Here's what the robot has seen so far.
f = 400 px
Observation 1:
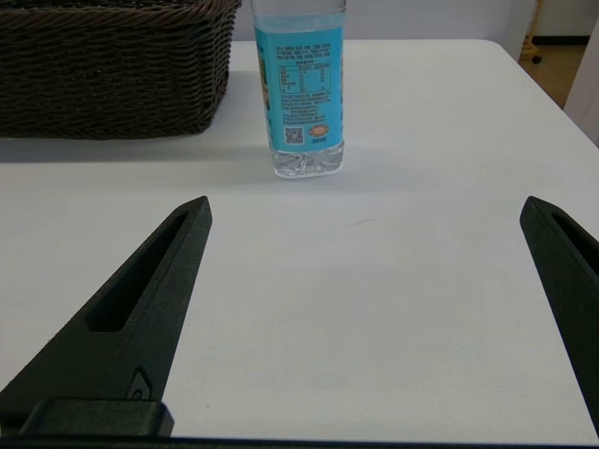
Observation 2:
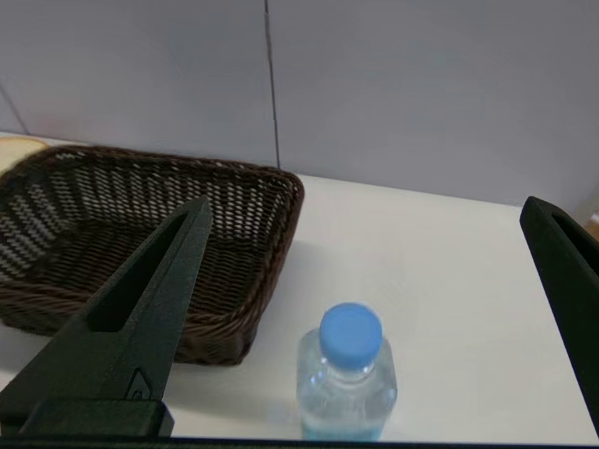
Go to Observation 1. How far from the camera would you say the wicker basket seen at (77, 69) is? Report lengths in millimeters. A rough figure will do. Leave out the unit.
310
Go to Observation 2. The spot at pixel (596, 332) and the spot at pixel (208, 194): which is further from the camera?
spot at pixel (208, 194)
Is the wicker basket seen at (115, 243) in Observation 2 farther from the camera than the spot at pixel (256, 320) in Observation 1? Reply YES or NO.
YES
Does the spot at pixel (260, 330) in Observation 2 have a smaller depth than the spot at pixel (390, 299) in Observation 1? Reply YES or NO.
NO
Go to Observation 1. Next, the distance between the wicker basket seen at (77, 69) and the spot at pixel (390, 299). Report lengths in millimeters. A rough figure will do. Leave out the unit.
282
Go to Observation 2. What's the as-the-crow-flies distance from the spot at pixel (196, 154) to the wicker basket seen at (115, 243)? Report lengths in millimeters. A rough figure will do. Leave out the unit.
178
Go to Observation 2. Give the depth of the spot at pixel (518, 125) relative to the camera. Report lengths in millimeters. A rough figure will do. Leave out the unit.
438
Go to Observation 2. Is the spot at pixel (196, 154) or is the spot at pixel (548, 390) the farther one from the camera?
spot at pixel (196, 154)
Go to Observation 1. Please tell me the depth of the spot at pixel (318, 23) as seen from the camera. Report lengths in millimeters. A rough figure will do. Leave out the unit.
231
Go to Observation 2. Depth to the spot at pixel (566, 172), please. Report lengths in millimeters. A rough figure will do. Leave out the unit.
461
